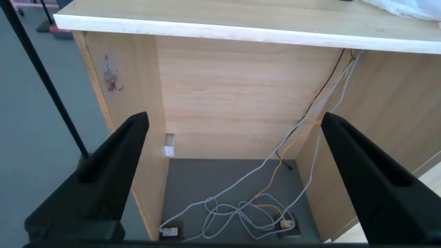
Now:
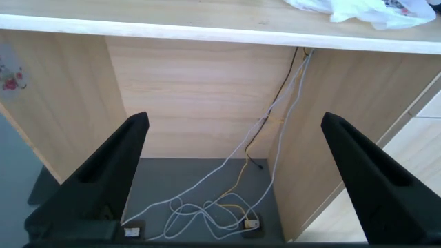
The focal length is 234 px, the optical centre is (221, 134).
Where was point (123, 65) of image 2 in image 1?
[170, 67]
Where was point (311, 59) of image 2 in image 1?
[359, 62]
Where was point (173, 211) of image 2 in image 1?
[209, 211]
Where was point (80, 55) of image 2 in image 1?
[144, 57]
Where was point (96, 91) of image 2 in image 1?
[151, 92]
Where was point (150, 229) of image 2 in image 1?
[189, 229]
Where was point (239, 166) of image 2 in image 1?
[272, 167]
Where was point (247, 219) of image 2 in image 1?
[283, 219]
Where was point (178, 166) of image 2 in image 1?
[210, 167]
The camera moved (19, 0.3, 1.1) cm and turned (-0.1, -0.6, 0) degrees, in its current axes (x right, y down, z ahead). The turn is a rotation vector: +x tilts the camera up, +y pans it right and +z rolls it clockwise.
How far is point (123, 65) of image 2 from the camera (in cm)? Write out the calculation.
Same point in image 1: (170, 67)
Lens distortion: small
Without the rotation = (170, 67) rotated by (0.1, 0.6, 0) degrees = (173, 67)
Shift in x = 173 − 123 = 50 px
Pixels from centre = 173 − 221 = -48 px
Depth = (focal length × move right − pixels from centre × move ahead) / shift = (234 × 19 − (-48) × 1.1) / 50 = (4446 − (-52.8)) / 50 = 4498.8 / 50 = 90.0 cm
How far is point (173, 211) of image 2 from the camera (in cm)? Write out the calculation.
Same point in image 1: (209, 211)
Lens distortion: small
Without the rotation = (209, 211) rotated by (0.1, 0.6, 0) degrees = (211, 211)
Shift in x = 211 − 173 = 38 px
Pixels from centre = 211 − 221 = -10 px
Depth = (focal length × move right − pixels from centre × move ahead) / shift = (234 × 19 − (-10) × 1.1) / 38 = (4446 − (-11)) / 38 = 4457 / 38 = 117.3 cm
